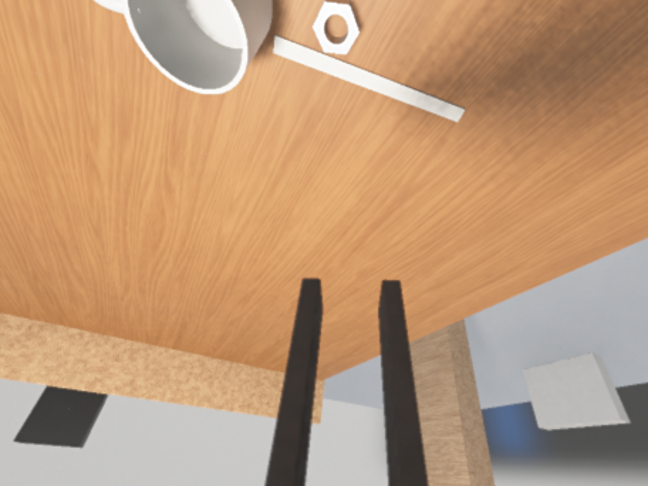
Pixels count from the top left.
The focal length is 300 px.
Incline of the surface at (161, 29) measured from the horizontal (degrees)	90
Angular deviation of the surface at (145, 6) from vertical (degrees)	0
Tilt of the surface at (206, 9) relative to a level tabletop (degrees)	0
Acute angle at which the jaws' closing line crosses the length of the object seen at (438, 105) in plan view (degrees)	17
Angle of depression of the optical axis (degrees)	40
